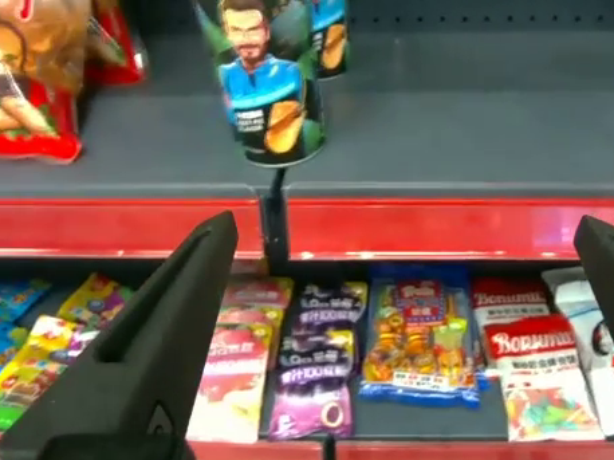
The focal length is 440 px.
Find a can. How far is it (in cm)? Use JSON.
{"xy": [256, 31], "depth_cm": 24.4}
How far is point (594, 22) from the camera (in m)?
0.481
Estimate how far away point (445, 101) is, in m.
0.374
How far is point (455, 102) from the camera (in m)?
0.372
